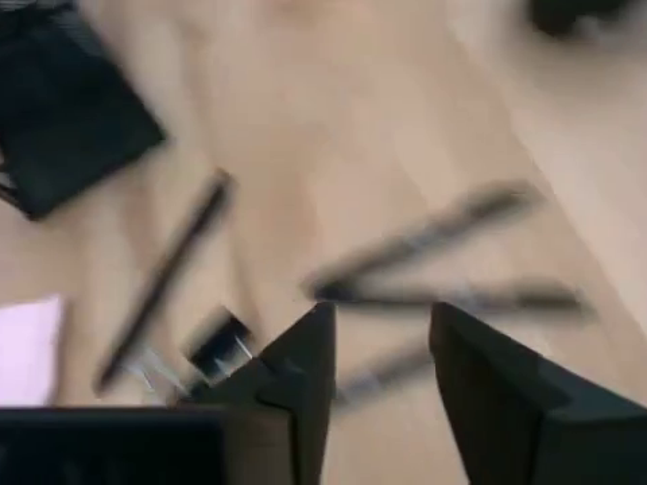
camera-nearest of pixel 405,86 and pixel 181,338	pixel 181,338
pixel 193,283 vs pixel 158,30 nearer camera	pixel 193,283
distance camera to pixel 597,282 (meters)	0.228
more distant of pixel 430,462 / pixel 359,97	pixel 359,97
spatial distance pixel 359,97 to pixel 430,462 (meters)	0.227
